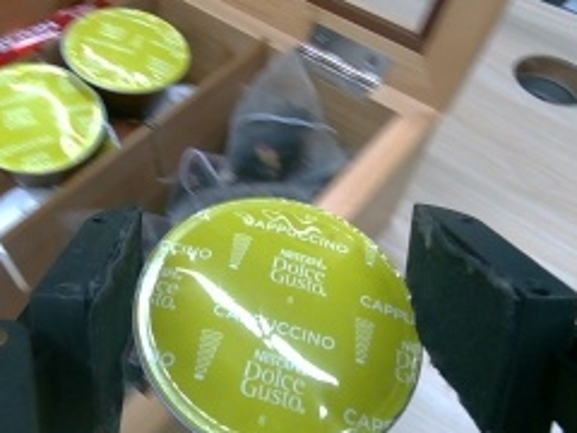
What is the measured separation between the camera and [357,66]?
0.735 feet

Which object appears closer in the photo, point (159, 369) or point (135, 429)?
point (159, 369)

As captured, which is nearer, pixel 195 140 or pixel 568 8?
pixel 195 140

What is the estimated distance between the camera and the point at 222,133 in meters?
0.23

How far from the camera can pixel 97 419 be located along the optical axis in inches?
2.78

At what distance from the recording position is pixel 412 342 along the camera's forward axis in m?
0.10

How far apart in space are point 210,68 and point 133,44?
4.7cm

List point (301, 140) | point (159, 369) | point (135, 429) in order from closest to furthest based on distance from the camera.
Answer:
point (159, 369)
point (135, 429)
point (301, 140)

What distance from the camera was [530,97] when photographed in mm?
339

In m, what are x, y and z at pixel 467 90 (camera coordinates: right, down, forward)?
(0.110, -0.079, 0.338)

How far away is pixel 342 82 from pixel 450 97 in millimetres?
43

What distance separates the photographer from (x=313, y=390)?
0.09 meters

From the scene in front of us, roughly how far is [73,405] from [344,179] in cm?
13.2

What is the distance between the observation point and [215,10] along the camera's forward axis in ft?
0.78

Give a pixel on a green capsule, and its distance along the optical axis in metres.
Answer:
[275, 328], 0.095 metres

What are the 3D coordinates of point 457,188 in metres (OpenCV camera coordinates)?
(0.089, -0.015, 0.289)

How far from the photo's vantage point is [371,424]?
89 millimetres
